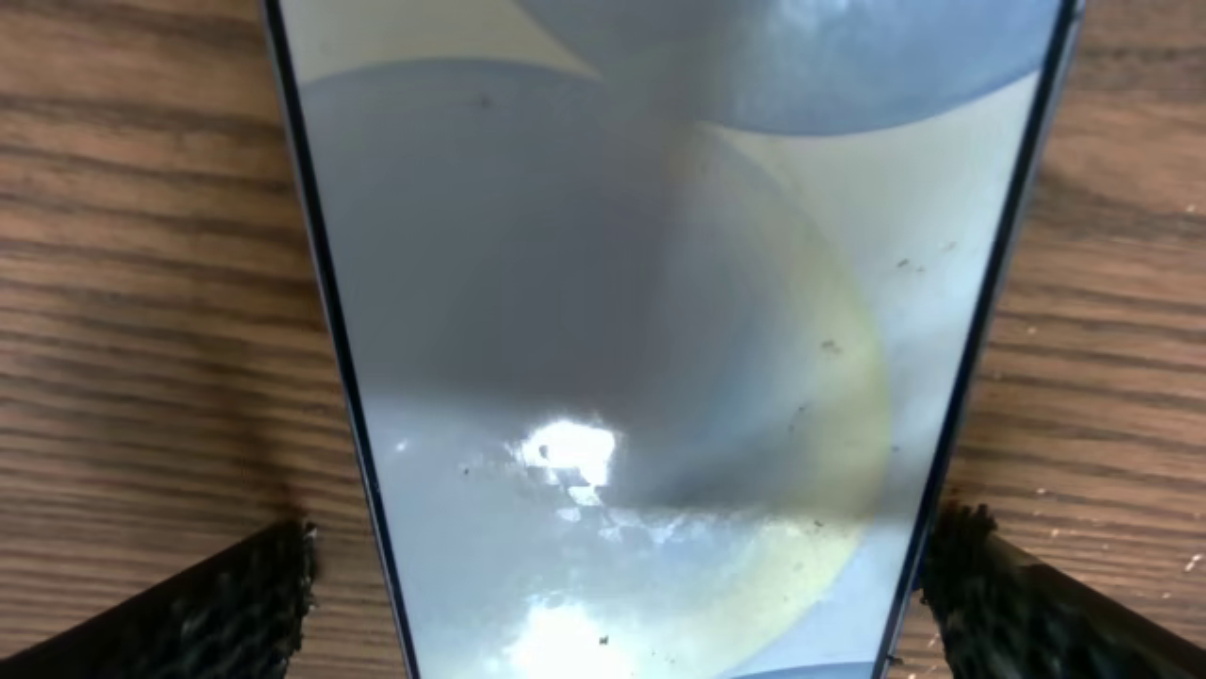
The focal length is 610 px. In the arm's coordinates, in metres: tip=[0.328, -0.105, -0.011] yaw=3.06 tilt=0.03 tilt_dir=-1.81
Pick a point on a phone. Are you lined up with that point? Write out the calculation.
Phone: pixel (664, 200)
Going straight down, the gripper lands at: (598, 557)
Gap right in the image ≈ 0.006 m
Gap up in the image ≈ 0.058 m
Image right, in the arm's axes = (cos(yaw), sin(yaw)) = (cos(3.06), sin(3.06)) = (-0.997, 0.082)
Image up, in the arm's axes = (-sin(yaw), cos(yaw)) = (-0.082, -0.997)
Move = gap right × image right + gap up × image up = 0.006 × (-0.997, 0.082) + 0.058 × (-0.082, -0.997) = (-0.011, -0.057) m
Target = tip + move = (0.328, -0.105) + (-0.011, -0.057) = (0.317, -0.162) m
Distance to move = √((-0.011)² + (-0.057)²) = 0.058 m
Lined up (within 0.02 m)? 0.058 ≥ 0.02, so no
